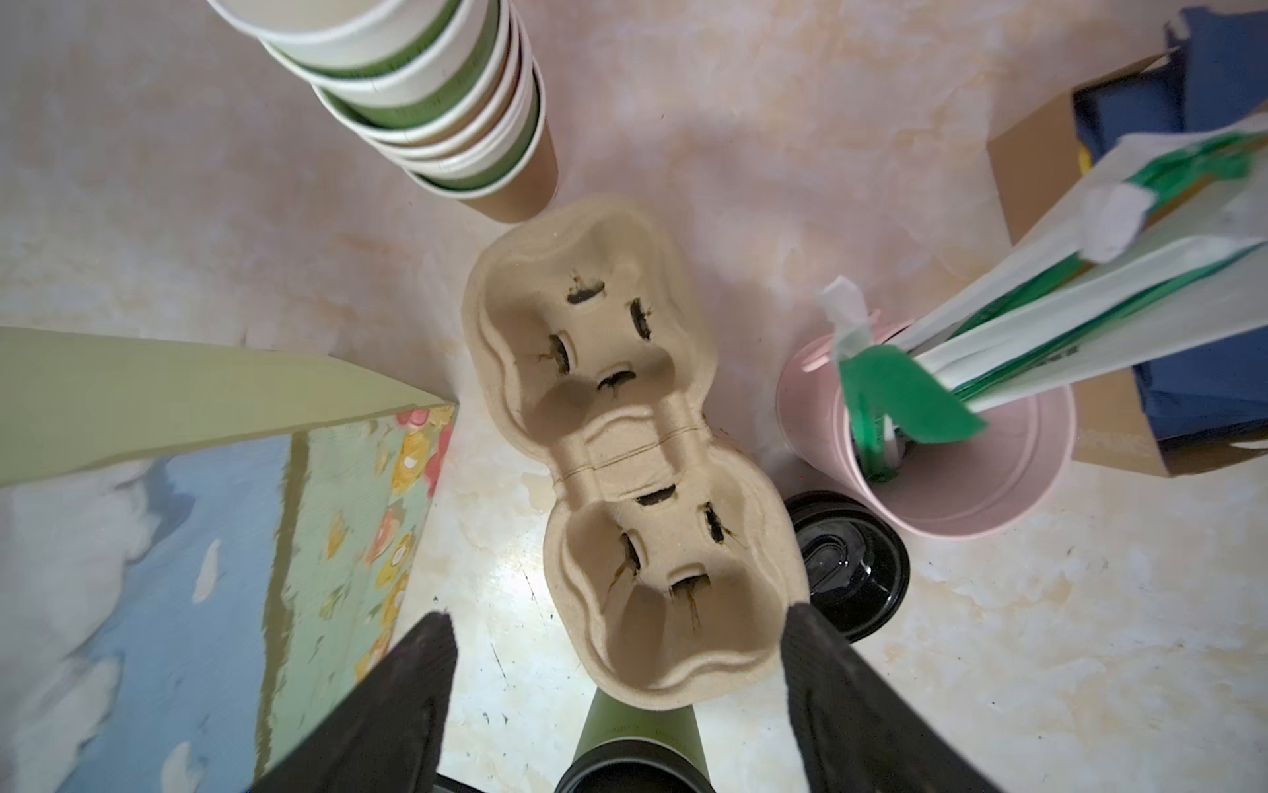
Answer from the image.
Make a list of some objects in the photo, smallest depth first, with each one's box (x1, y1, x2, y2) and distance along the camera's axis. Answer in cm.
- painted box: [0, 375, 456, 793], 13.8 cm
- stacked paper cup: [209, 0, 557, 222], 16.8 cm
- pink bucket: [777, 336, 1076, 539], 21.4 cm
- green cup: [555, 690, 714, 793], 21.4 cm
- cardboard cup carrier: [463, 196, 808, 710], 23.6 cm
- cardboard box: [987, 55, 1268, 477], 26.5 cm
- black plastic lid: [785, 491, 910, 642], 29.5 cm

